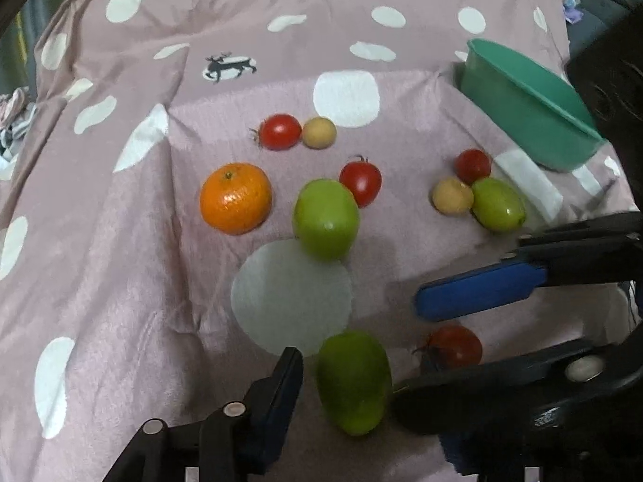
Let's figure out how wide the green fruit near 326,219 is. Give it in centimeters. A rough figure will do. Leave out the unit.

4

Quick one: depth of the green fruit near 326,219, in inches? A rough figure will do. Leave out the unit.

6

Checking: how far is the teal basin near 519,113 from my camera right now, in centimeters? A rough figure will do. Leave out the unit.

21

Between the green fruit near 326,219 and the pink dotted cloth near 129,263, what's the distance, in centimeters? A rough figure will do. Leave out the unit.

11

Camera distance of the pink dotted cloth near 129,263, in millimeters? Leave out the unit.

117

